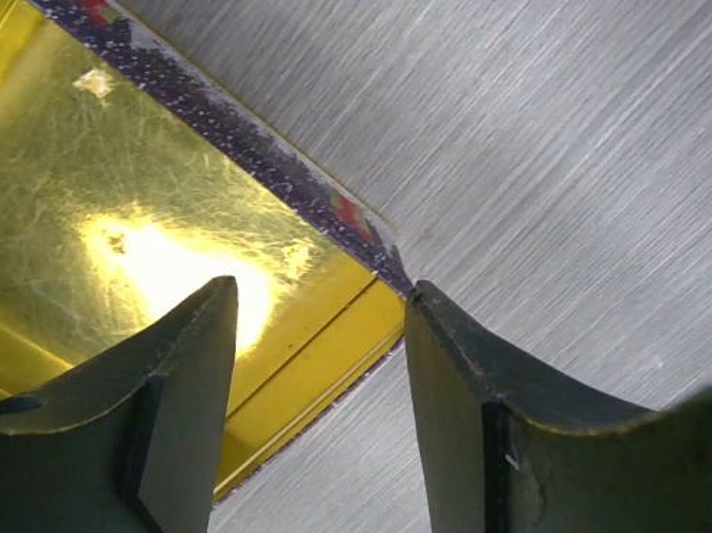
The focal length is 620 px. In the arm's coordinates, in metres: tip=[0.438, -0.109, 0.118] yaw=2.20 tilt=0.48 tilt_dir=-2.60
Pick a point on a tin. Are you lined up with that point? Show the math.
Tin: pixel (202, 105)
Where the gripper would land: (311, 211)
Error right in the image ≈ -0.031 m
Error up in the image ≈ 0.034 m
Image right, in the arm's axes = (cos(yaw), sin(yaw)) = (cos(2.20), sin(2.20)) = (-0.589, 0.808)
Image up, in the arm's axes = (-sin(yaw), cos(yaw)) = (-0.808, -0.589)
Move = error right × image right + error up × image up = -0.031 × (-0.589, 0.808) + 0.034 × (-0.808, -0.589) = (-0.009, -0.045) m
Target = tip + move = (0.438, -0.109) + (-0.009, -0.045) = (0.429, -0.154) m
Length of the move = √((-0.009)² + (-0.045)²) = 0.046 m
Lined up (within 0.02 m)? 0.046 ≥ 0.02, so no
